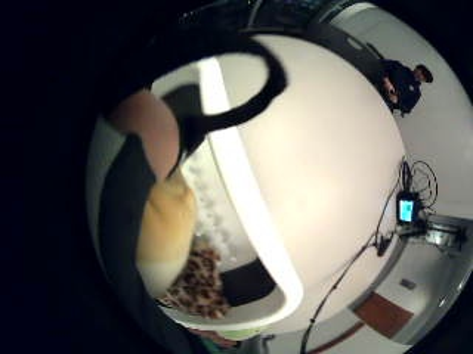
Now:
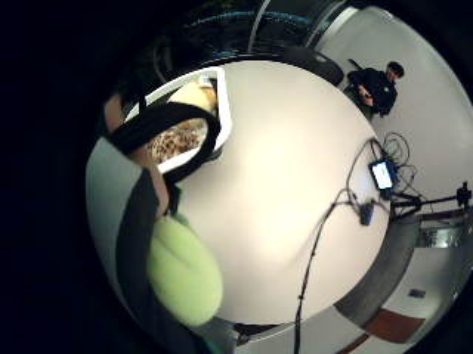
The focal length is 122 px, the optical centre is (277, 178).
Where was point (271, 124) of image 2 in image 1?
[320, 172]
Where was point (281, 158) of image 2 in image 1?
[329, 224]
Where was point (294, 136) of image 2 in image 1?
[346, 187]
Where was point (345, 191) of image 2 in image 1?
[374, 235]
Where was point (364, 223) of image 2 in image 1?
[380, 254]
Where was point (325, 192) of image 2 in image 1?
[360, 243]
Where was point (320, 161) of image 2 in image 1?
[363, 213]
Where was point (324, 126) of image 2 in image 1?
[373, 159]
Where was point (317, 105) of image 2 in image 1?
[366, 124]
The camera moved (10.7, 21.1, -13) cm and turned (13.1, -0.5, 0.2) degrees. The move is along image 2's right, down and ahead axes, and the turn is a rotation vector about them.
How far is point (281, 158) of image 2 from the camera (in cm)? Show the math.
Same point in image 1: (329, 224)
Lens distortion: too large to triangulate
Depth ≈ 34.0 cm
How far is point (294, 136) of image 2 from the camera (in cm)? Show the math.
Same point in image 1: (346, 187)
Lens distortion: too large to triangulate
Depth ≈ 36.9 cm
